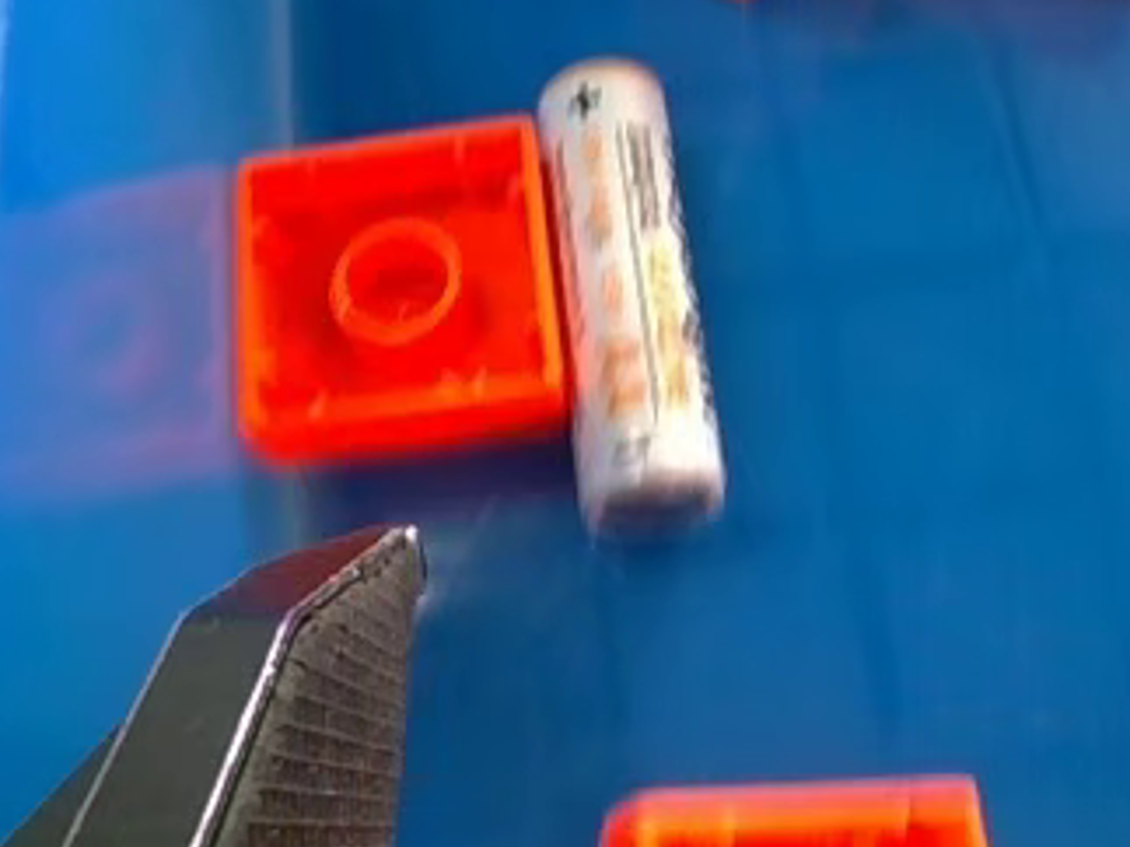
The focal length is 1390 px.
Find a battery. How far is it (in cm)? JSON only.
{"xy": [648, 442], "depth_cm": 13.5}
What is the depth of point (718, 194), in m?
0.162
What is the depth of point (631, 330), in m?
0.139
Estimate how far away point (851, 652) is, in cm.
14.1
